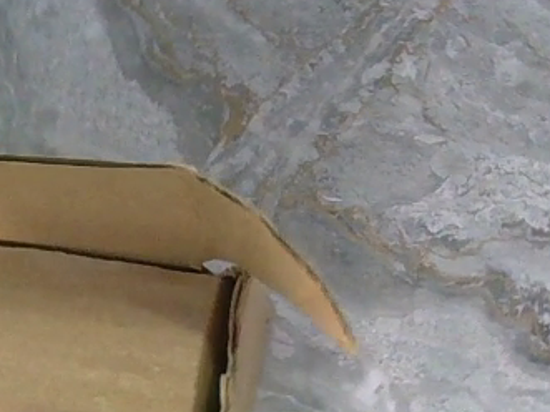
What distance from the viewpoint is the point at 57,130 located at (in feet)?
1.123

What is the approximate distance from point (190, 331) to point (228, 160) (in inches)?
7.32

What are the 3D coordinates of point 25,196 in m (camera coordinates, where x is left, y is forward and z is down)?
(0.055, 0.140, -0.002)

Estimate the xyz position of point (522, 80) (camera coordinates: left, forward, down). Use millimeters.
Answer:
(-126, 339, -64)

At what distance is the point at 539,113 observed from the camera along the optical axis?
13.20 inches

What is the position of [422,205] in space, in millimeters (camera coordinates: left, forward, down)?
(-73, 328, 0)

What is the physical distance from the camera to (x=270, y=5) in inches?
13.89

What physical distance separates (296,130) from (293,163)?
0.059 feet

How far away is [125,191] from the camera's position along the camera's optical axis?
0.135 m

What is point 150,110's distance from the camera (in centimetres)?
34.3

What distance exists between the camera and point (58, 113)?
344 millimetres

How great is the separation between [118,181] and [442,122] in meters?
0.238

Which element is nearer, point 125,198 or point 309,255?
point 125,198

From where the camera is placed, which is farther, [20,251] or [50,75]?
[50,75]

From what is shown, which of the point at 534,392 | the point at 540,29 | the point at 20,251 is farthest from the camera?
the point at 540,29

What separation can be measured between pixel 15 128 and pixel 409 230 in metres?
0.214

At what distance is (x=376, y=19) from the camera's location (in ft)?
1.146

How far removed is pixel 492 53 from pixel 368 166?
0.089 m

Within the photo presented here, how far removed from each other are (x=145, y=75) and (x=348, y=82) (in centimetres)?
10.8

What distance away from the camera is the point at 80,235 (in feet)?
0.506

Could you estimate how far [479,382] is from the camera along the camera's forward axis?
0.309 meters

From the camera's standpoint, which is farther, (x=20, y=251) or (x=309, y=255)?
(x=309, y=255)

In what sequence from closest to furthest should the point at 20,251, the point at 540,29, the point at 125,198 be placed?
the point at 125,198 → the point at 20,251 → the point at 540,29
